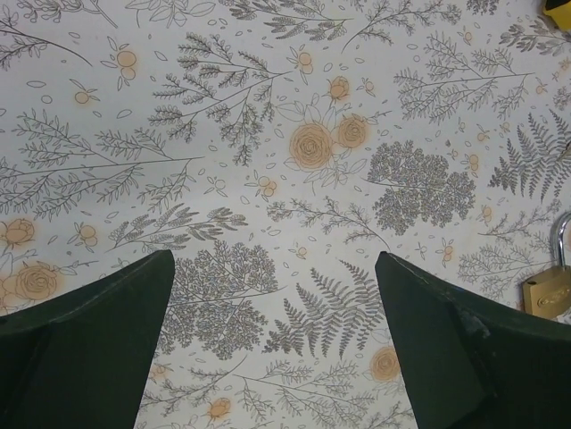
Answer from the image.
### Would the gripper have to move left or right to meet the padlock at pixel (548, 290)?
Right

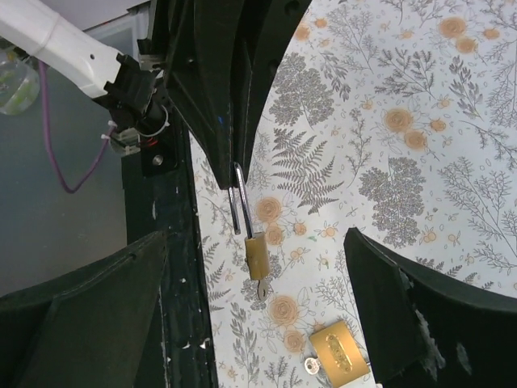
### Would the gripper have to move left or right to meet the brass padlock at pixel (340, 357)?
Right

